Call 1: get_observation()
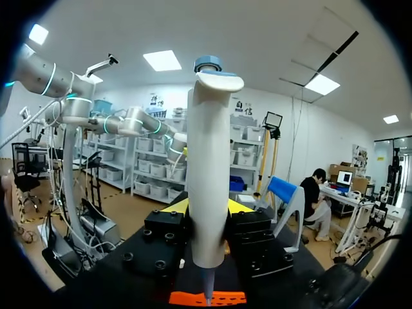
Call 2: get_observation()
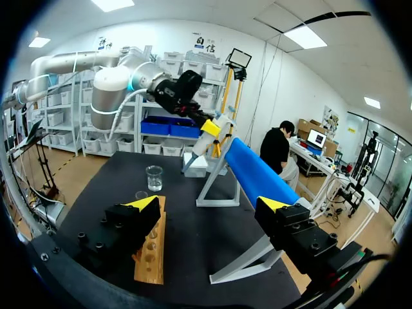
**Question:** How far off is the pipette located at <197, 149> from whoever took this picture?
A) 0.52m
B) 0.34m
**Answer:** B) 0.34m

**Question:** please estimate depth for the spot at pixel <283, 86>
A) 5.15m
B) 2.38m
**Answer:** B) 2.38m

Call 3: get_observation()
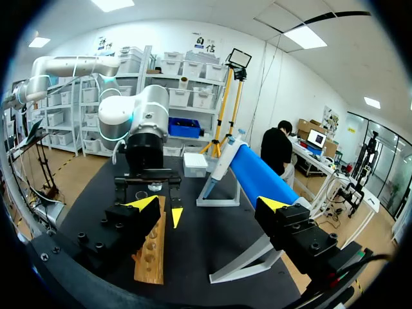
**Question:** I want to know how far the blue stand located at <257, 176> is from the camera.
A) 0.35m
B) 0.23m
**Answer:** B) 0.23m

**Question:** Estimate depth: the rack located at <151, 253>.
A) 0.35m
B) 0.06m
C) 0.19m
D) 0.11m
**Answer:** C) 0.19m

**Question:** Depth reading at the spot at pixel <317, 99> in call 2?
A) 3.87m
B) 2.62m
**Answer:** B) 2.62m

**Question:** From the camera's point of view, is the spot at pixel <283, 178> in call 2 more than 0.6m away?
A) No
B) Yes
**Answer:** B) Yes

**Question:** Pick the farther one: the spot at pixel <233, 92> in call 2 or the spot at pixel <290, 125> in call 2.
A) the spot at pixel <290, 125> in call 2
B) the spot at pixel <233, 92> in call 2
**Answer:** B) the spot at pixel <233, 92> in call 2

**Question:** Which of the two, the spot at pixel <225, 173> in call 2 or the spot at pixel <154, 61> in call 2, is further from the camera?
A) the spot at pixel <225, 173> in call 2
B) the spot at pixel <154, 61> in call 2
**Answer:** B) the spot at pixel <154, 61> in call 2

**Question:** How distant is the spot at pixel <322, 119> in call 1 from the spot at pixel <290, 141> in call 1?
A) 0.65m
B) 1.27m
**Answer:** B) 1.27m

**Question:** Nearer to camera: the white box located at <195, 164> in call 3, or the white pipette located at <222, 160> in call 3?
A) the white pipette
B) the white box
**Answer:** A) the white pipette

